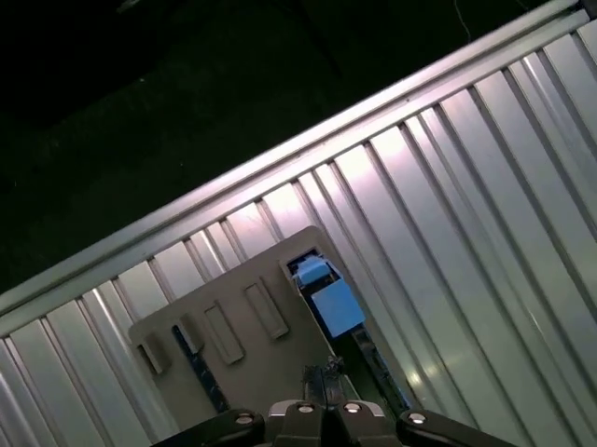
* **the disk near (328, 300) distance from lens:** 19.9 centimeters
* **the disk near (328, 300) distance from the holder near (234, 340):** 17.1 centimeters
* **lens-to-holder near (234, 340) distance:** 33.9 centimeters
